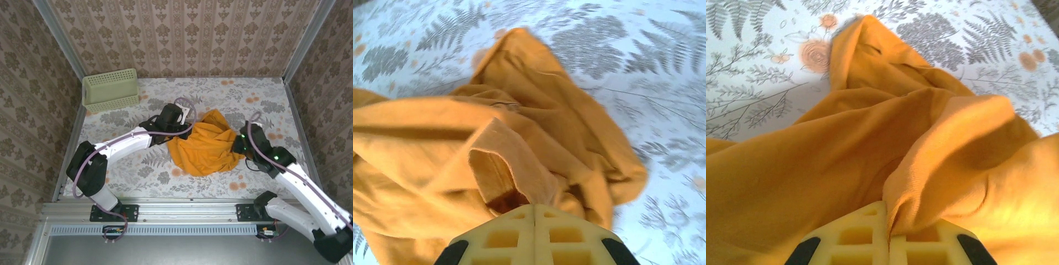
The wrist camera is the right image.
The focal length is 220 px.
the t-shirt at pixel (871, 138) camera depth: 194mm
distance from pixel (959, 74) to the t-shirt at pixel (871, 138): 200mm
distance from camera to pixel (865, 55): 256mm
